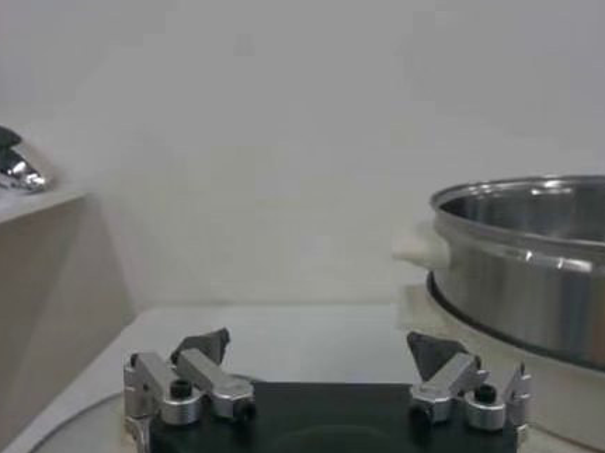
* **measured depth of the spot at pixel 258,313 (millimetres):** 706
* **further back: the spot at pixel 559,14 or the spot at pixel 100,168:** spot at pixel 100,168
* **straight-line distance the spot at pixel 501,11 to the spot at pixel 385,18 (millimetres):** 163
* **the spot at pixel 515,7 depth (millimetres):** 651
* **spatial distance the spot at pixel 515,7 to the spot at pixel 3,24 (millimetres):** 783
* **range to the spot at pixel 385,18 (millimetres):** 670
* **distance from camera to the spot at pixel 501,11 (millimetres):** 654
